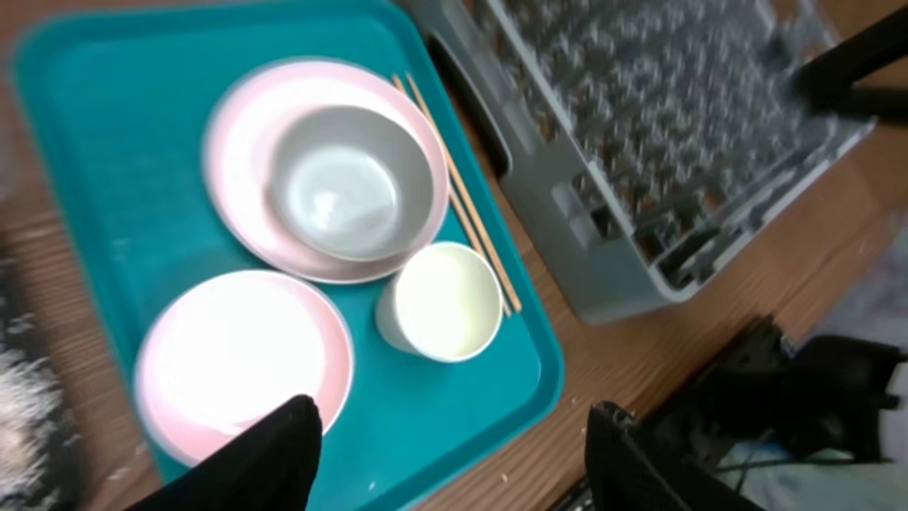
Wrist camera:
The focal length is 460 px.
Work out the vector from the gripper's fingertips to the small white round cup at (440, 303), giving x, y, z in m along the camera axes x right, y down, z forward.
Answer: (-0.010, -0.002, 0.224)
